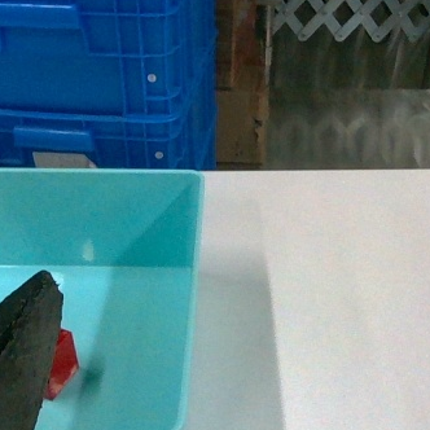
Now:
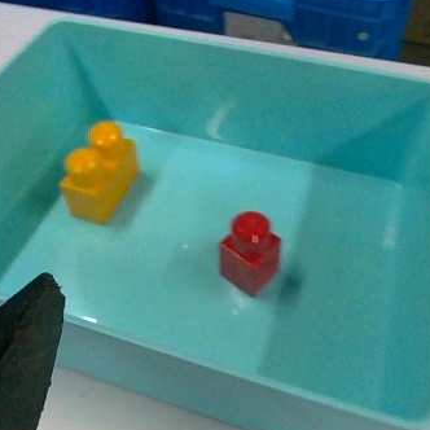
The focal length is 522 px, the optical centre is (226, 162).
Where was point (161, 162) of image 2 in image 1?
out of view
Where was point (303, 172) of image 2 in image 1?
[103, 276]
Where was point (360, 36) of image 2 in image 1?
[157, 156]
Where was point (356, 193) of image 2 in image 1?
[153, 284]
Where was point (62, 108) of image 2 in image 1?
out of view
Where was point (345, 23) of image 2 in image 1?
[140, 146]
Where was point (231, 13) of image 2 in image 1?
[38, 153]
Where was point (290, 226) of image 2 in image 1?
[91, 326]
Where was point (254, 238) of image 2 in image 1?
hidden
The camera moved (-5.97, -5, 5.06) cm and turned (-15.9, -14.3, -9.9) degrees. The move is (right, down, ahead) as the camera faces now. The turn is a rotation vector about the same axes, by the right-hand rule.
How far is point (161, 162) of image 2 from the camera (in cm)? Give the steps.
Same point in image 1: out of view, so can't triangulate
Depth by eye ≈ 44.8 cm
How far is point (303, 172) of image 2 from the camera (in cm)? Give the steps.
Same point in image 1: (103, 276)
Lens distortion: small
Without the rotation = (103, 276) rotated by (15.9, 14.3, 9.9) degrees = (232, 117)
Shift in x = 232 - 303 = -71 px
Pixels from centre = 232 - 226 = 6 px
Depth = (focal length × move right - pixels from centre × move ahead) / shift = (522 × (-5.97) - 6 × 5.06) / (-71) = (-3116.34 - 30.36) / (-71) = -3146.7 / (-71) = 44.3 cm
